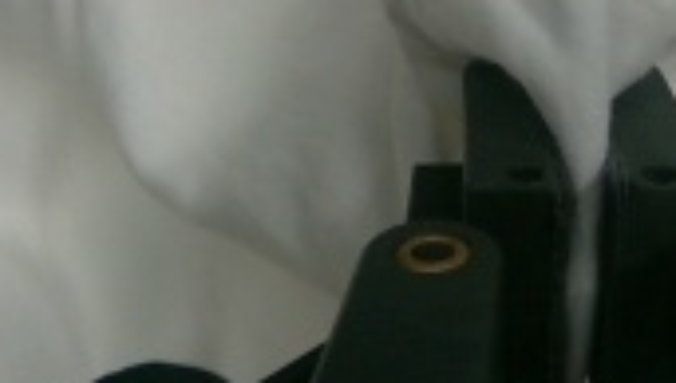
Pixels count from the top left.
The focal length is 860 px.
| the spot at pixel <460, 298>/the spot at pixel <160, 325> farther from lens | spot at pixel <160, 325> |
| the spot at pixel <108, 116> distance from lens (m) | 0.235 |
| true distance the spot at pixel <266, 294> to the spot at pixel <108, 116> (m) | 0.066 |
